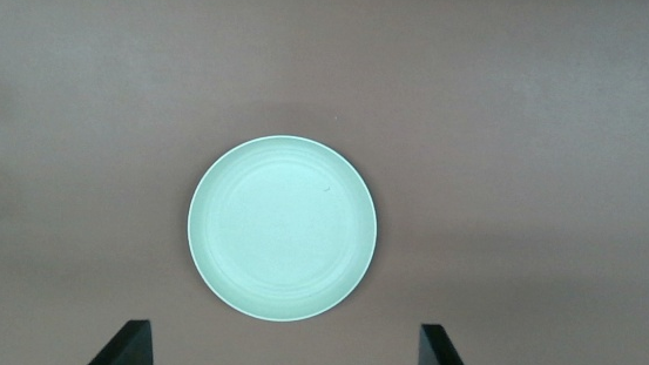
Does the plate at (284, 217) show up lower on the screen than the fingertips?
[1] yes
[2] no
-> 2
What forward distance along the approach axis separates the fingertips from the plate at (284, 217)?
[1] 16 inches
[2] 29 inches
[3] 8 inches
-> 1
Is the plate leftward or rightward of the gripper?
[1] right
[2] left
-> 2
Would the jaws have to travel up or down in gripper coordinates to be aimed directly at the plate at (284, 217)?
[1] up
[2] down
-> 2
